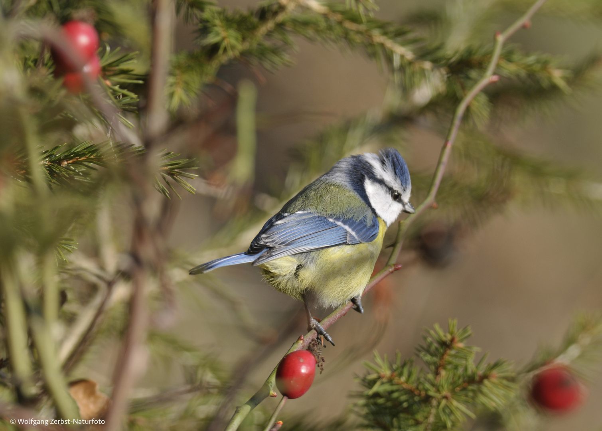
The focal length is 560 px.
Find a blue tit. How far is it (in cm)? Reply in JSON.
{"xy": [330, 233], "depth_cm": 23.9}
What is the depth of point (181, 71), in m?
0.19
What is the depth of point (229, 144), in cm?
25.9
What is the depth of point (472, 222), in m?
0.23
